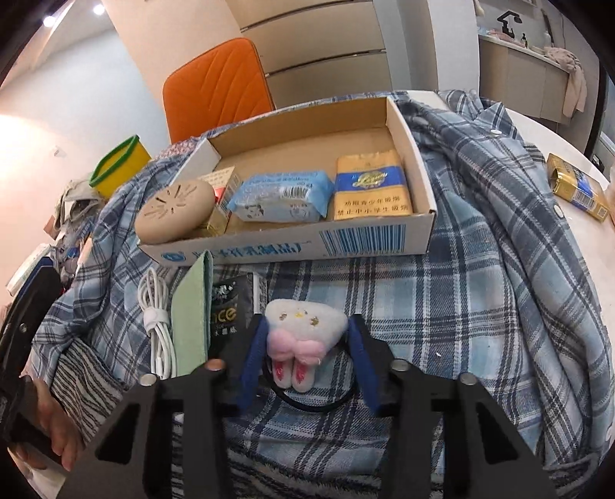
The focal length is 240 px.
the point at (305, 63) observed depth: 69.2 centimetres.
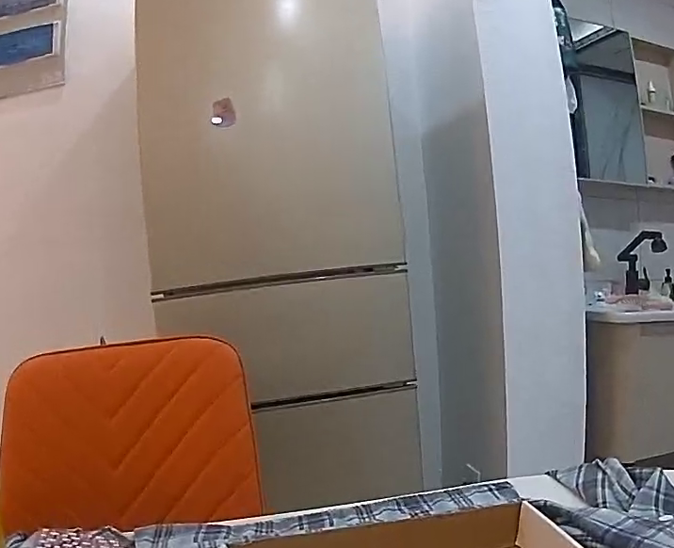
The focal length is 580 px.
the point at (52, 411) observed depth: 64.8 centimetres.
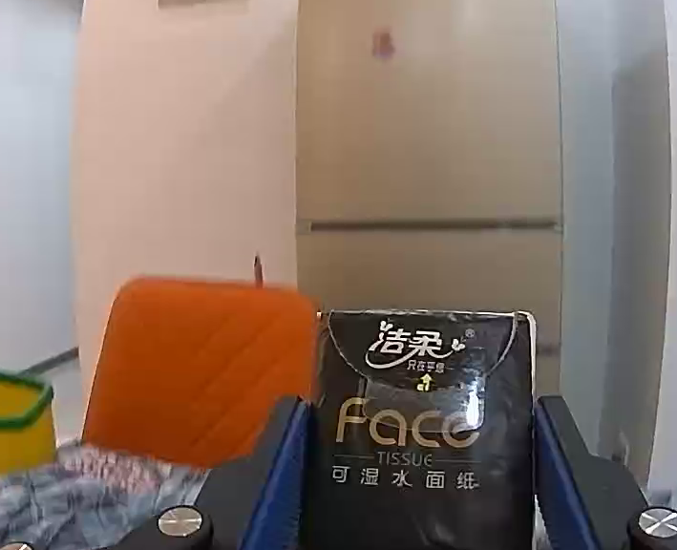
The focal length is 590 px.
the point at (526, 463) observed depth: 10.1 centimetres.
